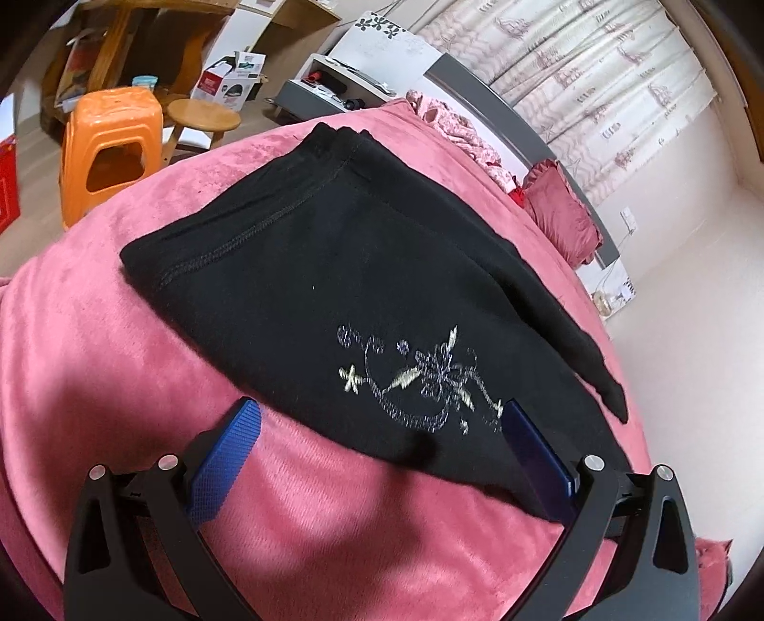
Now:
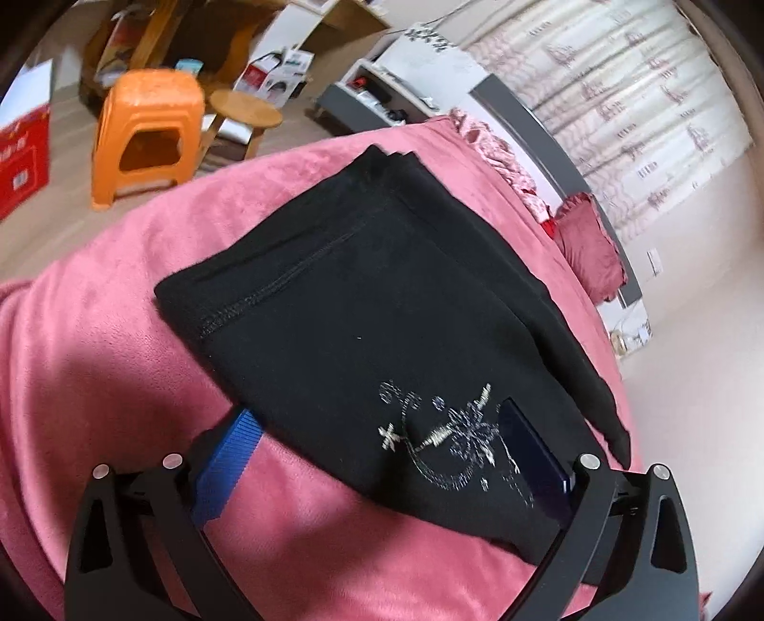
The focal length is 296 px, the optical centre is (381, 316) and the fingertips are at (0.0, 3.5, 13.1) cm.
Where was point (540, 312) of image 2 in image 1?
[509, 266]
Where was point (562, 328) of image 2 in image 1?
[536, 283]
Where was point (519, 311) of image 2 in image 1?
[485, 264]
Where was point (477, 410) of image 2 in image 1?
[446, 353]
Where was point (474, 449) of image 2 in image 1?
[448, 391]
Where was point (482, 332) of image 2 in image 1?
[447, 282]
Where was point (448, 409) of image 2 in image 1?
[414, 352]
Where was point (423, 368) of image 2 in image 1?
[385, 315]
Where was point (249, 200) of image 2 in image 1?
[206, 181]
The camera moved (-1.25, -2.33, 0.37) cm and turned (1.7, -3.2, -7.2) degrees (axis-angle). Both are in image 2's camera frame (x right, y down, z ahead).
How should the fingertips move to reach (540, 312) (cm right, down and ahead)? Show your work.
In image 1: (509, 266)
Lens distortion: too large to triangulate
Depth ≈ 22.5 cm
Right of the camera ≈ 13.4 cm
Down from the camera ≈ -0.3 cm
Offset = (right, down, depth) - fingertips = (13.4, -0.3, 22.5) - (0.0, 3.5, 13.1) = (13.4, -3.8, 9.4) cm
Is that point where the fingertips would close? no
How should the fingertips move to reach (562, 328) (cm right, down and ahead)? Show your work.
In image 1: (536, 283)
Lens distortion: too large to triangulate
Depth ≈ 23.6 cm
Right of the camera ≈ 16.7 cm
Down from the camera ≈ 1.2 cm
Offset = (right, down, depth) - fingertips = (16.7, 1.2, 23.6) - (0.0, 3.5, 13.1) = (16.7, -2.3, 10.5) cm
Is that point where the fingertips would close? no
